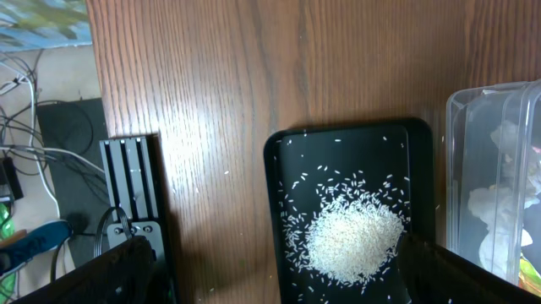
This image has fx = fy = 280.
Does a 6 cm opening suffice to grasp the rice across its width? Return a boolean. False
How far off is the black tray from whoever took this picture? ~34.7 cm.
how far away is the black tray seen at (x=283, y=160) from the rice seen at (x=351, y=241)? ~13.9 cm.
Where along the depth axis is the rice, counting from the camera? ~35.9 cm.
